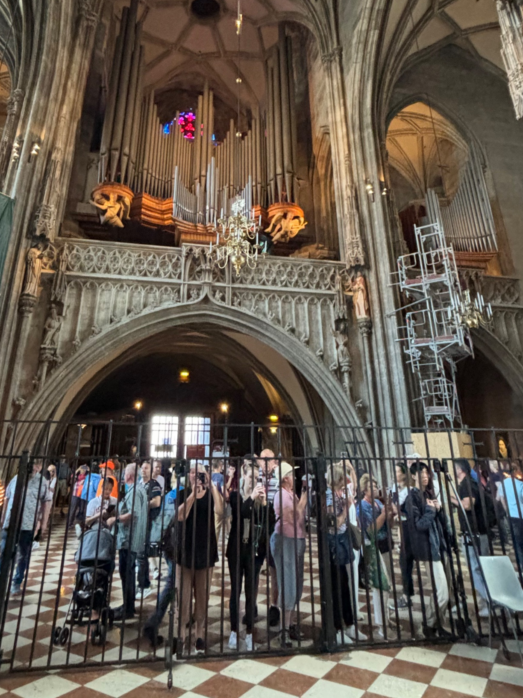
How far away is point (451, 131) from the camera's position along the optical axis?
15574 mm

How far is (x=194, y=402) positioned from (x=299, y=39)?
14044 millimetres

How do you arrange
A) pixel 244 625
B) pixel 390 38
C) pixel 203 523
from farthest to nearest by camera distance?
pixel 390 38, pixel 244 625, pixel 203 523

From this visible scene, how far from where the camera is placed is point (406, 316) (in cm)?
1112

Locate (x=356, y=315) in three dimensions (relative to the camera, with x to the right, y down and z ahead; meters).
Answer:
(2.12, -0.85, 11.41)

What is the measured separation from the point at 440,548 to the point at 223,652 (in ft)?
6.35

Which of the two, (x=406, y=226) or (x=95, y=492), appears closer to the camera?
(x=95, y=492)

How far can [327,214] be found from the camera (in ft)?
47.7

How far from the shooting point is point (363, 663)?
4177mm

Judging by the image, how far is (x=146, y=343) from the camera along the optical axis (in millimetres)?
14398

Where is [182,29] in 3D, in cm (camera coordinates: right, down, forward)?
(-282, -1135, 1598)

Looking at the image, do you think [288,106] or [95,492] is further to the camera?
[288,106]

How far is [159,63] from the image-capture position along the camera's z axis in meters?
16.7

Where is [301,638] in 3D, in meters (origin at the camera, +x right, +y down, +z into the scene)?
(0.32, 2.34, 4.68)

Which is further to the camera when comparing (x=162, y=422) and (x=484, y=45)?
(x=162, y=422)

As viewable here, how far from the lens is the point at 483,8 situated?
1352 cm

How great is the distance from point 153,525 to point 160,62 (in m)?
16.6

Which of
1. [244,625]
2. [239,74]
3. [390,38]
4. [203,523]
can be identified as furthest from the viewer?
[239,74]

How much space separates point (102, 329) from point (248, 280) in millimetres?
3368

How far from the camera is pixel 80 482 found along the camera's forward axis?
6.61 meters

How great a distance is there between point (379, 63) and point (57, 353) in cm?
1094

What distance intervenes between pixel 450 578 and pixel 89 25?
13655 millimetres

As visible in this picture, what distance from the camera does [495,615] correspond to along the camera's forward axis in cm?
535
